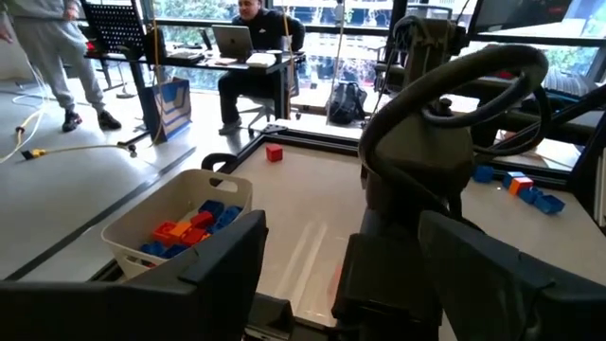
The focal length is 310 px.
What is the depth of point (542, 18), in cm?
108.1
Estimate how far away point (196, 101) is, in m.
3.634
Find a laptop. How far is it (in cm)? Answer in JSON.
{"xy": [232, 36], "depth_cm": 221.7}
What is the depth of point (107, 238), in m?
0.397
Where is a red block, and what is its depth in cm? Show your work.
Position in the image: (203, 221)
Opposite edges: (192, 226), (212, 215)
Apparent span = √((212 - 192)² + (226 - 215)²) = 23 px
Actual span ≈ 3.5 cm
Distance from the camera = focal length · actual span / apparent span = 310 · 3.5 / 23 = 47.2 cm
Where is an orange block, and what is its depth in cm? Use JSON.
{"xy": [521, 183], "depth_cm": 61.1}
